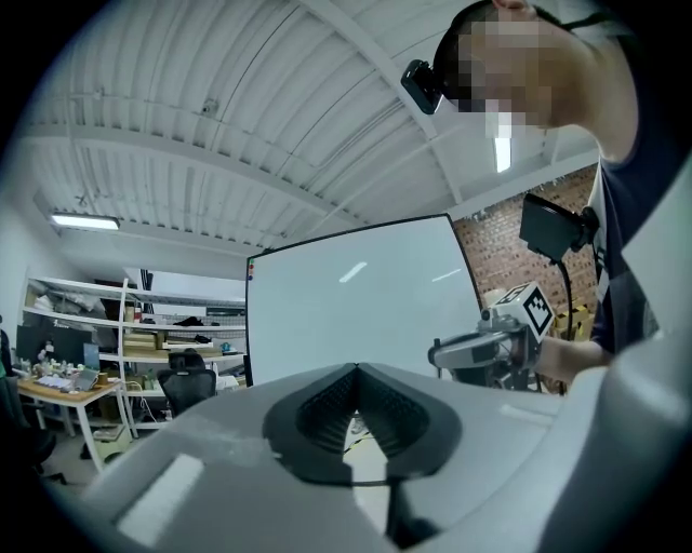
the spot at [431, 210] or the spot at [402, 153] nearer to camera I'd say the spot at [402, 153].
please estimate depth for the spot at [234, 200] Somewhere near 5.4 feet.
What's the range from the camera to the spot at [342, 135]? I'd say 4.0 feet.
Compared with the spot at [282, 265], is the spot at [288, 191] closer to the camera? no
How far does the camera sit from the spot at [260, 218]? Around 6.8 feet.
